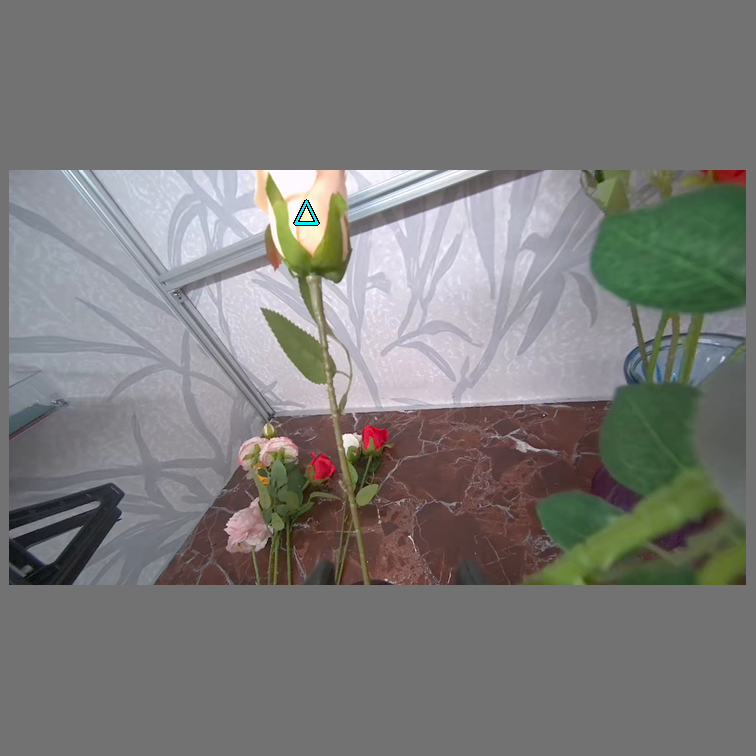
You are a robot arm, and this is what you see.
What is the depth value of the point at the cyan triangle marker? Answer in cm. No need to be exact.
13 centimetres
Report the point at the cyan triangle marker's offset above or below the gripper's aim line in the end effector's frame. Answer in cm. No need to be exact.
Up 11 centimetres
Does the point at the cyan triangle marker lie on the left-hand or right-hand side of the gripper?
Left
